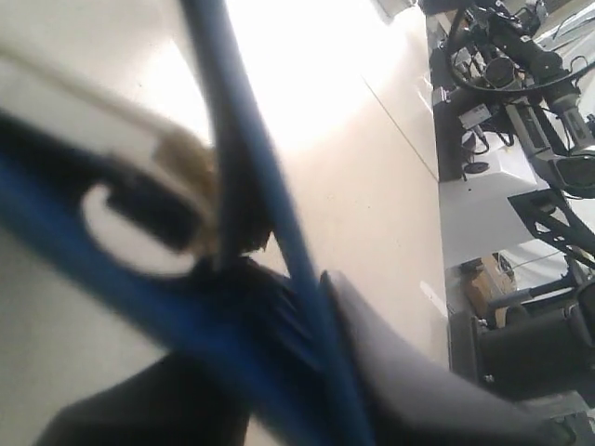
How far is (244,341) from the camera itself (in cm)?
8.4

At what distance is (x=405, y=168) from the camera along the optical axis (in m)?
0.661

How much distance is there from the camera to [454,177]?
1.256 metres

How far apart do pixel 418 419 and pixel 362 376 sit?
0.015m

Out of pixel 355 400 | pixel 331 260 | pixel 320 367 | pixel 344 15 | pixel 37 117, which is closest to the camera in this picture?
pixel 355 400

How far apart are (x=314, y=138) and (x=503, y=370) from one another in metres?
0.283

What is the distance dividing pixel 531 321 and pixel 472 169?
0.917 meters

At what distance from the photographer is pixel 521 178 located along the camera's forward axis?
121.5cm

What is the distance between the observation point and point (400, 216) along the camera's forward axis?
547 millimetres

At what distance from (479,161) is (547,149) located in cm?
36.6

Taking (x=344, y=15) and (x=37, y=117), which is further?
(x=344, y=15)

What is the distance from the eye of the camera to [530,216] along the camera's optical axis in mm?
1163

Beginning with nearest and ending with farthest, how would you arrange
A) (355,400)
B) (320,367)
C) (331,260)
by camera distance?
(355,400)
(320,367)
(331,260)

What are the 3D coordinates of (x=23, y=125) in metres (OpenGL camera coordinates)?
(-0.127, 0.036, -0.216)

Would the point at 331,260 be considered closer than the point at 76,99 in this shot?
No

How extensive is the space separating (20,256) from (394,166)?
50.7cm

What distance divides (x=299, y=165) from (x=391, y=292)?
0.147m

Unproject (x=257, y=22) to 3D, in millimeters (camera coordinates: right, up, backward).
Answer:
(-42, 195, -498)

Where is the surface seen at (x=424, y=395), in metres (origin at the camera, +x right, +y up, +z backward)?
(0.017, -0.026, -0.063)

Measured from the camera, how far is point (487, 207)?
1279 millimetres

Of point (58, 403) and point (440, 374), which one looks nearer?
point (440, 374)

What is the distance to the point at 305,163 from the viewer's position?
0.424 metres

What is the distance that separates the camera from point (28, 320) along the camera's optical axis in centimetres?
17.8
